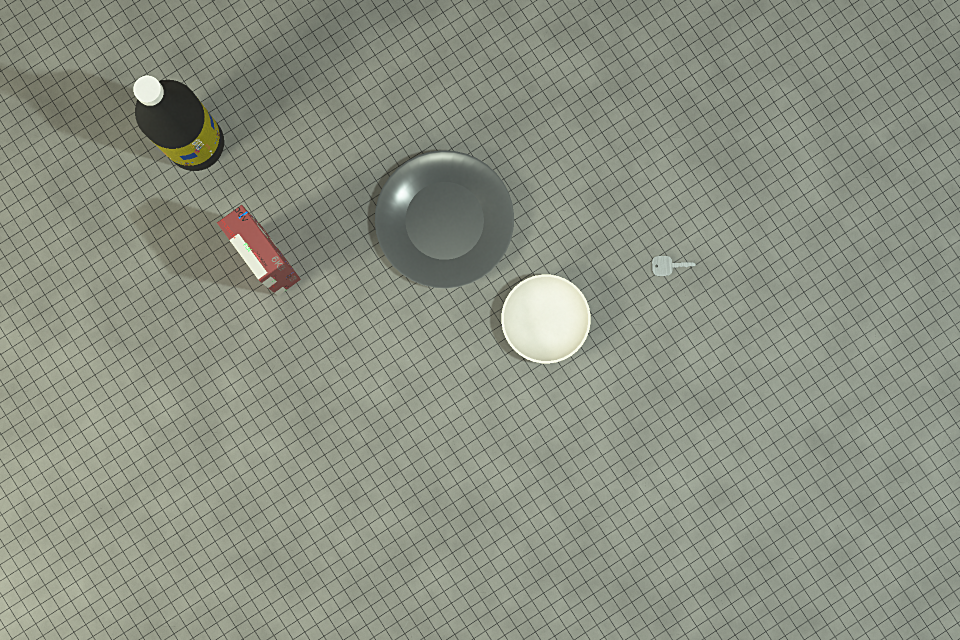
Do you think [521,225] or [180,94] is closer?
[180,94]

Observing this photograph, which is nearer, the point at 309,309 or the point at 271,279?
the point at 271,279

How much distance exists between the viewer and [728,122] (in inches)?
80.88

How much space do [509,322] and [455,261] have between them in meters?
0.105

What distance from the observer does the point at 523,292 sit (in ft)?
6.633

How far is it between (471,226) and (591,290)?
6.88 inches

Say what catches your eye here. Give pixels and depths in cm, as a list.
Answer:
- bowl [546, 318]: 202.8 cm
- plate [444, 219]: 203.9 cm

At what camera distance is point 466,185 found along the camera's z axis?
6.696 feet

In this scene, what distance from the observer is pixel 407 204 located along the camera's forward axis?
6.690 feet

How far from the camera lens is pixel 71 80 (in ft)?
6.746

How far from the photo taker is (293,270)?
199.0 cm

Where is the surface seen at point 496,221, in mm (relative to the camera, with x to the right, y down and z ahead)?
(21, -126, 2032)

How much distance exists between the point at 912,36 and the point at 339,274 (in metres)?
0.807

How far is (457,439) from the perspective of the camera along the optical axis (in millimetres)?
2019

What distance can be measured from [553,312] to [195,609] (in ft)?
1.932

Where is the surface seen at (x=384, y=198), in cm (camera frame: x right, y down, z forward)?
(-12.2, -15.6, 202.9)

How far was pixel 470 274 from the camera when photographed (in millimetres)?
2022
